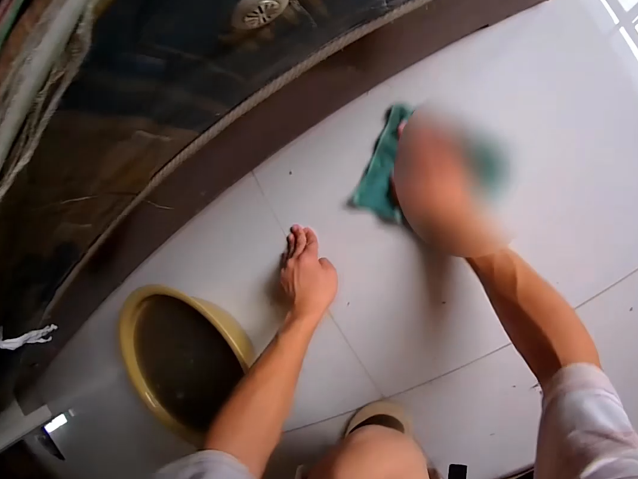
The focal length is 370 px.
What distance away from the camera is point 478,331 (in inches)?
20.75

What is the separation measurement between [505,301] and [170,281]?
2.005 feet

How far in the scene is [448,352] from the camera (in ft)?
1.775

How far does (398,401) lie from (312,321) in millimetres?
251

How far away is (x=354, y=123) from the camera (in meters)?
0.541

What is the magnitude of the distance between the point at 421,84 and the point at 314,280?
13.33 inches

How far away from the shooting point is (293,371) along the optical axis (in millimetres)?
434

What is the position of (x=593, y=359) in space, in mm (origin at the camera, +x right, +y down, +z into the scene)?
(273, 130, 282)

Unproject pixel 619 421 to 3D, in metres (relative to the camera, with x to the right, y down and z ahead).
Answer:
(0.239, 0.161, 0.201)

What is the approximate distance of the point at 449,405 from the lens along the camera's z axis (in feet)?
1.825

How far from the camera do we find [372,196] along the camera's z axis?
1.757 ft

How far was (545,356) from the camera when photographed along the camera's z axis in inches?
12.05

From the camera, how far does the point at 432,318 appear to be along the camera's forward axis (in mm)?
540

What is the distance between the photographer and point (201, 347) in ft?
2.109

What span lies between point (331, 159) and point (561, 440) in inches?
19.13

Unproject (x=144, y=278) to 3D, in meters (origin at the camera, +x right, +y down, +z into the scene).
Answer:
(-0.389, 0.085, 0.739)
